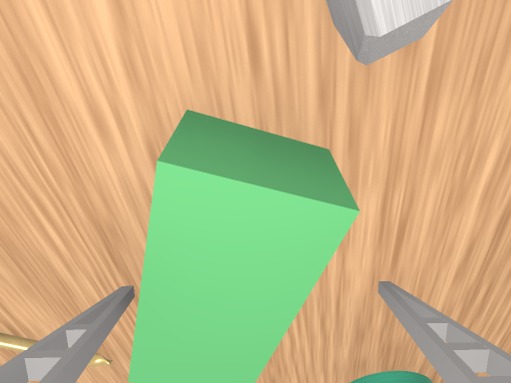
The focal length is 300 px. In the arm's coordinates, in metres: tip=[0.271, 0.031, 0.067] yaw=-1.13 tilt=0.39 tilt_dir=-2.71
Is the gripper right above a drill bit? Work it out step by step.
Drill bit: at (26, 342)
Going straight down, the gripper lands at: (255, 240)
Offset right in the image: about -0.127 m
Offset up in the image: about -0.070 m
Image right, in the arm's axes = (cos(yaw), sin(yaw)) = (cos(-1.13), sin(-1.13)) = (0.427, -0.904)
Image up, in the arm's axes = (-sin(yaw), cos(yaw)) = (0.904, 0.427)
Move = offset right * image right + offset up * image up = -0.127 * (0.427, -0.904) + (-0.070) * (0.904, 0.427) = (-0.118, 0.085) m
New position = tip + move = (0.271, 0.031) + (-0.118, 0.085) = (0.153, 0.116) m
Distance to move = sqrt((-0.118)^2 + 0.085^2) = 0.145 m
Lined up (within 0.02 m)? 0.145 >= 0.02, so no
